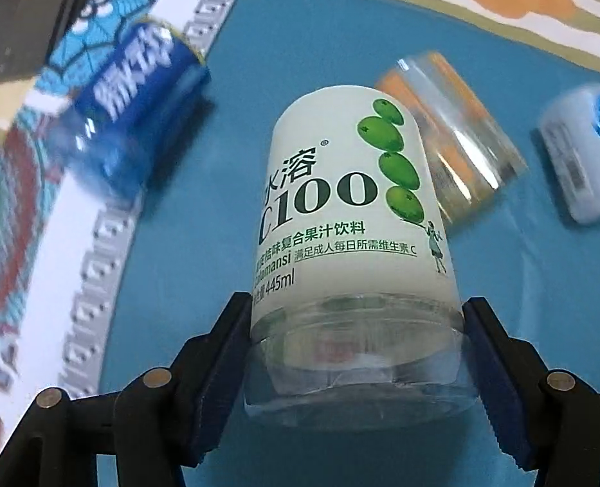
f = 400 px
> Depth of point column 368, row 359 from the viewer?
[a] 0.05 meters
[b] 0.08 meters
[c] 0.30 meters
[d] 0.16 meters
b
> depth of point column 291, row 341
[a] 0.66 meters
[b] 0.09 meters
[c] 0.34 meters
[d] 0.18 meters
b
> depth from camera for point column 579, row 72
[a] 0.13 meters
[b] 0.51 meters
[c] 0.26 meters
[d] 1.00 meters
c
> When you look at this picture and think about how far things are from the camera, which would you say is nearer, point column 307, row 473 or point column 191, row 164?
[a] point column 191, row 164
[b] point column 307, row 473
b
